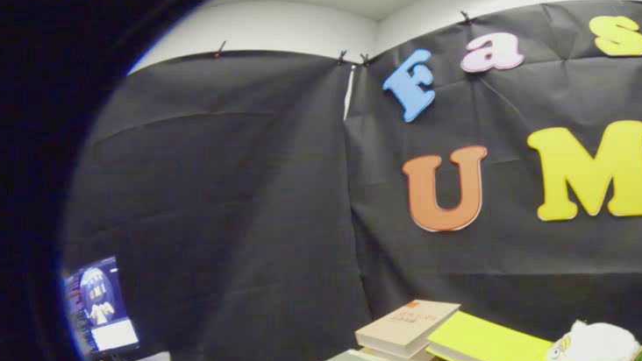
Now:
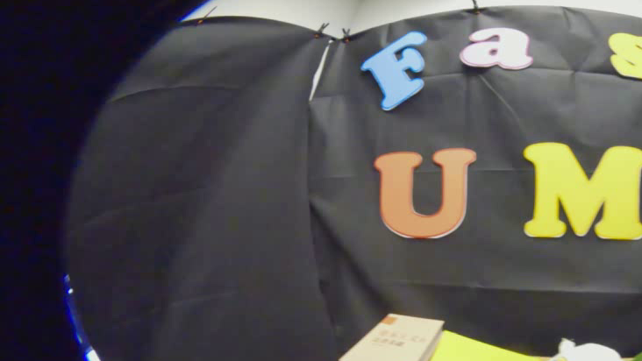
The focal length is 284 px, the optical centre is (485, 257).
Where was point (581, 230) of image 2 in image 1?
[593, 209]
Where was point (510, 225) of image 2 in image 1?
[524, 211]
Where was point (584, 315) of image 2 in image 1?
[606, 297]
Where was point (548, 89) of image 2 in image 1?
[542, 80]
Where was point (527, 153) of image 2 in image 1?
[530, 141]
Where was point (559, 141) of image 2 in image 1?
[559, 126]
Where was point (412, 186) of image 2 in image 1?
[435, 184]
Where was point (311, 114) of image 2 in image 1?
[347, 132]
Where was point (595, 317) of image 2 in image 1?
[618, 299]
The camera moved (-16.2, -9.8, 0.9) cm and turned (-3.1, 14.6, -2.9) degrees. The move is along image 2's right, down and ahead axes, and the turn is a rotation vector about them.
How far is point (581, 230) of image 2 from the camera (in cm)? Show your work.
Match in image 1: (593, 209)
Lens distortion: too large to triangulate
Depth ≈ 78.4 cm
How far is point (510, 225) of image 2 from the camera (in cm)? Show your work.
Match in image 1: (524, 211)
Lens distortion: too large to triangulate
Depth ≈ 82.7 cm
